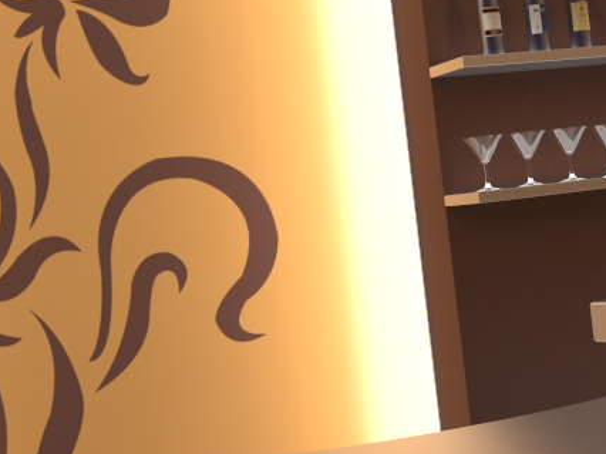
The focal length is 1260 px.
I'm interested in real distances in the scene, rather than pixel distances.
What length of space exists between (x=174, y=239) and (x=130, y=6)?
0.83 metres

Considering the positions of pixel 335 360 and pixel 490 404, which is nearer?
pixel 490 404

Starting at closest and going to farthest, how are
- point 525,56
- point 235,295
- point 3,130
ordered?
point 525,56, point 3,130, point 235,295

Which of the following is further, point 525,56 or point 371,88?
point 371,88

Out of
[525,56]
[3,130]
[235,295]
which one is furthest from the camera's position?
[235,295]

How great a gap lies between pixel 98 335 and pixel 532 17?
180 centimetres

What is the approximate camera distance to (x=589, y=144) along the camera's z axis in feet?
14.0

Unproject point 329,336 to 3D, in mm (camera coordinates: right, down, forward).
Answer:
(100, 410, 4743)

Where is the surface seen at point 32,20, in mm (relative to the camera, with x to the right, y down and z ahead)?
(-908, -694, 4292)

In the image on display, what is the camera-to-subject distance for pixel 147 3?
4472 millimetres

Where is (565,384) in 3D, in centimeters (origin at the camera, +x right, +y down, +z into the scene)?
(88, 53, 422)

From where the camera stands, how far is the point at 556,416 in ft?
5.59

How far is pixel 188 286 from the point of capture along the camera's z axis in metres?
4.50

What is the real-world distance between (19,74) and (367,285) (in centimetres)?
151

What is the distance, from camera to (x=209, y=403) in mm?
4519

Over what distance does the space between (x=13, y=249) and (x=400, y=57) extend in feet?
7.09

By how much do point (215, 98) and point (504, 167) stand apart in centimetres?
110

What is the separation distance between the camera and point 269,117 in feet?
15.3

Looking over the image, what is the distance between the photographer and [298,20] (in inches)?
186

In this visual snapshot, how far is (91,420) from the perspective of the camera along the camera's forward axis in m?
4.33

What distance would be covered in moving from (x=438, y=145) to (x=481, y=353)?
0.70 m

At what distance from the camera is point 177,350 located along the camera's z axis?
14.7 feet

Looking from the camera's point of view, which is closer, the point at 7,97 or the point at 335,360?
the point at 7,97
